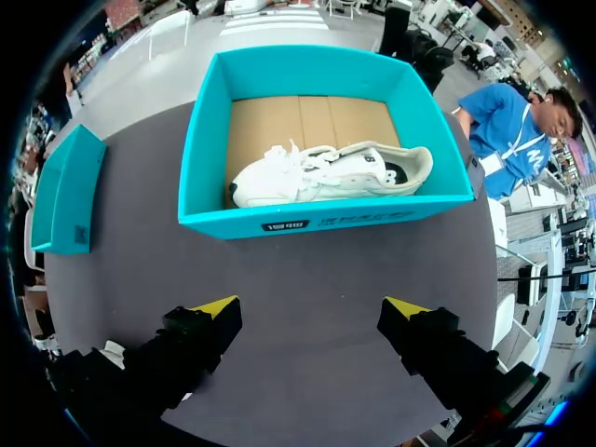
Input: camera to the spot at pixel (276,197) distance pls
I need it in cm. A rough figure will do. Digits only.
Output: 24
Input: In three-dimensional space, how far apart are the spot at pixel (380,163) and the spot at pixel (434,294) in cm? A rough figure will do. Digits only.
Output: 29
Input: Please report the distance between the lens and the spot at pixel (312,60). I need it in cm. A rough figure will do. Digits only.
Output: 26
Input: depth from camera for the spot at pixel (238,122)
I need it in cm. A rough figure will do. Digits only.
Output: 32
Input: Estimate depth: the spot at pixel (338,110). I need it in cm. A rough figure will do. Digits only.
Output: 36
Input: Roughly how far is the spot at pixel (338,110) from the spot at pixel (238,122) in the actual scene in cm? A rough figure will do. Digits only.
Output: 21
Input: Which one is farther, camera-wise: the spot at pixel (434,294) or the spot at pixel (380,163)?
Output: spot at pixel (434,294)
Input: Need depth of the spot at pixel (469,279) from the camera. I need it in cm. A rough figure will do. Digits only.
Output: 34
